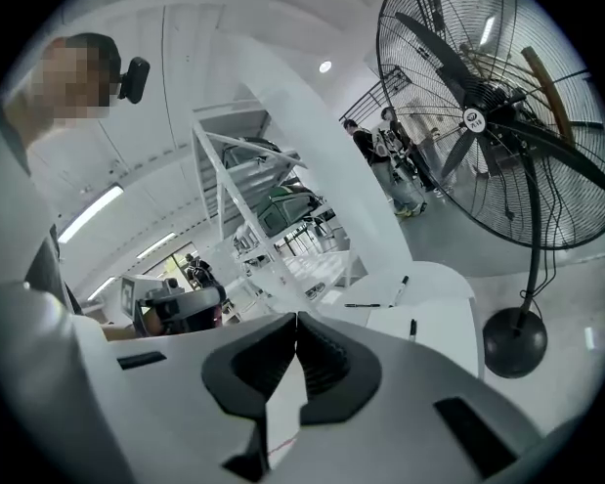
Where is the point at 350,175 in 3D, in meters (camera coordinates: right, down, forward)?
(0.243, -0.336, 0.690)

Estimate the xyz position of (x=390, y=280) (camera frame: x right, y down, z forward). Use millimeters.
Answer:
(342, 149, 519)

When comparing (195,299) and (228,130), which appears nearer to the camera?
(195,299)

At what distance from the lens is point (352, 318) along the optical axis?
1.557 feet

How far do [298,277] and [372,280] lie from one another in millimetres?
758

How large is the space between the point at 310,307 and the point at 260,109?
1.33m

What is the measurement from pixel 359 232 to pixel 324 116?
701 mm

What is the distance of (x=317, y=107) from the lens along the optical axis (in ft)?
2.22

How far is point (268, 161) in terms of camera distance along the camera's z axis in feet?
2.36

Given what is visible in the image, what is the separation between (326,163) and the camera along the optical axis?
727 millimetres

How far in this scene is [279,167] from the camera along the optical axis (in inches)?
41.70

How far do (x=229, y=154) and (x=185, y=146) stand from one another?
186.9 centimetres

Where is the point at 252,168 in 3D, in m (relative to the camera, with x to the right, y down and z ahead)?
(-0.294, -0.433, 0.792)

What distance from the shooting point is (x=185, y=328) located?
0.509ft

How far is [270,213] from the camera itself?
85.0 centimetres

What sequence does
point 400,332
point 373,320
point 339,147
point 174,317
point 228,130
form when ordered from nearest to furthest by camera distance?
point 174,317
point 400,332
point 373,320
point 339,147
point 228,130

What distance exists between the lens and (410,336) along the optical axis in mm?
274

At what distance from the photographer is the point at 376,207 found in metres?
0.76

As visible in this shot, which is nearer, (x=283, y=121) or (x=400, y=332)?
(x=400, y=332)

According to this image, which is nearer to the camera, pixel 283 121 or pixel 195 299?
pixel 195 299

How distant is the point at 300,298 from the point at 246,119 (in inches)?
48.93

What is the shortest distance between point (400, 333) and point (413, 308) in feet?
0.29

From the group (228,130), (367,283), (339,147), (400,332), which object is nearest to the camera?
(400,332)
